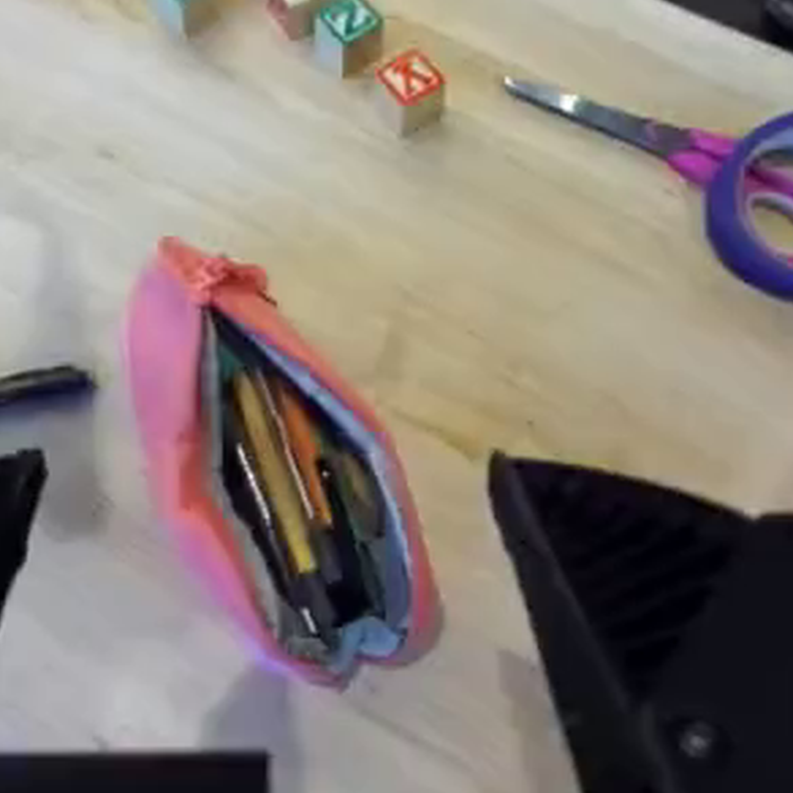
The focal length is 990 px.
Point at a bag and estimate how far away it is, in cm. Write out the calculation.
Location: (278, 479)
Edges: (174, 540), (357, 395)
Size in pixels = √((357 - 174)² + (540 - 395)²) = 233 px
True size ≈ 10.2 cm
Distance from the camera = focal length × true size / size in pixels = 990 × 10.2 / 233 = 43.3 cm
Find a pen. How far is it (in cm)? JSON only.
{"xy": [61, 381], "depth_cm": 52.6}
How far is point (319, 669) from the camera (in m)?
0.44
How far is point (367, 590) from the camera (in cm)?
44.2
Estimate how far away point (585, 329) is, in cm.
52.8
